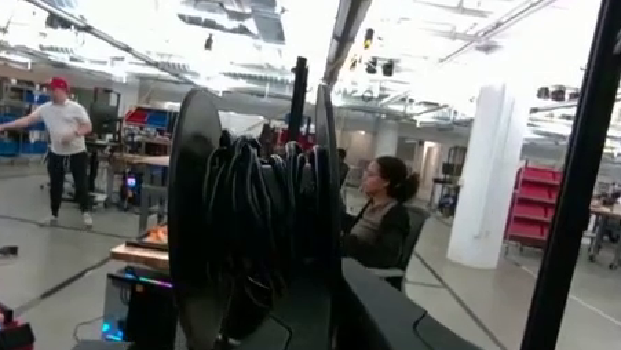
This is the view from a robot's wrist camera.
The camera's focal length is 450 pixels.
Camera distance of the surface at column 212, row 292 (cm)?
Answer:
It's roughly 11.6 centimeters from the lens.
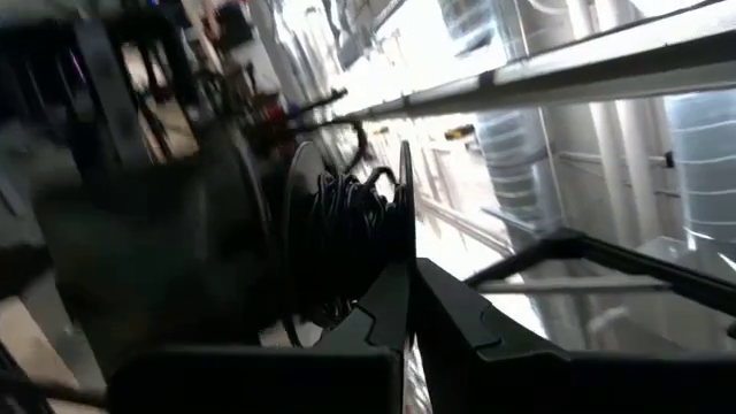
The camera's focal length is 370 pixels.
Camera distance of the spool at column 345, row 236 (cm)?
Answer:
It's roughly 11.7 centimeters from the lens.
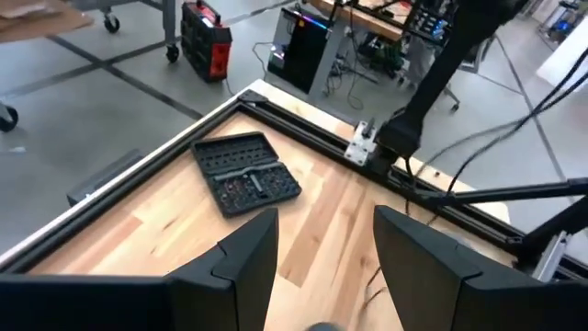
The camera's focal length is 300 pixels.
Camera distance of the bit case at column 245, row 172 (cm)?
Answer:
It's roughly 57.3 centimeters from the lens.
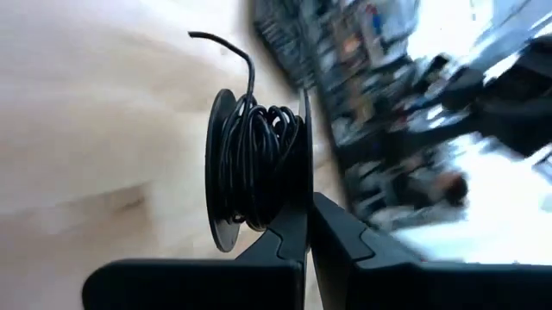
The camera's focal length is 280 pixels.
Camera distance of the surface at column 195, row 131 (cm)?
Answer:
It's roughly 21.3 centimeters from the lens.
